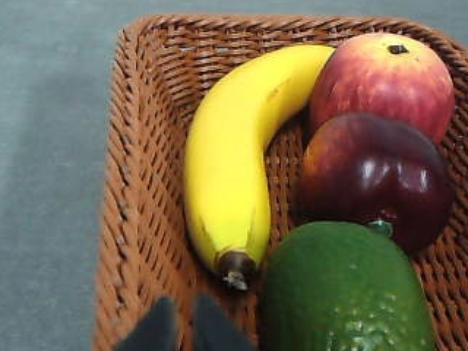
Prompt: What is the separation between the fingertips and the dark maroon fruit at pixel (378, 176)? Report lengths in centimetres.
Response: approx 16.7 cm

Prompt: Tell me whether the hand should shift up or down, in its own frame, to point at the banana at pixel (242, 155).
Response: To aim directly at the banana at pixel (242, 155), the end effector must shift, in its own frame, down.

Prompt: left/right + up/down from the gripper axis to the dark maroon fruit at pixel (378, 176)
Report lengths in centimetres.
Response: The sideways and vertical offset from the gripper's axis to the dark maroon fruit at pixel (378, 176) is 7.7 cm to the right and 3.1 cm down.

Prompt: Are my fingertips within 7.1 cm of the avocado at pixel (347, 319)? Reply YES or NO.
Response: NO.

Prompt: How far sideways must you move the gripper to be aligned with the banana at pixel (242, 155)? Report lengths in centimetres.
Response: 2.4 cm to the right to line up with the banana at pixel (242, 155).

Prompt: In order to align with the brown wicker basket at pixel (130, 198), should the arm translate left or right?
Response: My answer: left.

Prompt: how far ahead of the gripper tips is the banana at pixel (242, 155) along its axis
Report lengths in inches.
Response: The banana at pixel (242, 155) is 6.7 in ahead.

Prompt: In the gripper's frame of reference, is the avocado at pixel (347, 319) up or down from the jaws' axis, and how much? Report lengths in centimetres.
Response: The TCP, moving up or down in the end effector's frame to center on the avocado at pixel (347, 319), needs to go 4.5 cm down.

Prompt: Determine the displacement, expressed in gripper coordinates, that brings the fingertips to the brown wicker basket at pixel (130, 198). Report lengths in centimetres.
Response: In the end effector's own frame, reaching the brown wicker basket at pixel (130, 198) takes a move of 2.1 cm to the left, 2.8 cm down and 11.5 cm forward.

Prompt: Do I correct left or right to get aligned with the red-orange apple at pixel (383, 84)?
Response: I'm going with right.

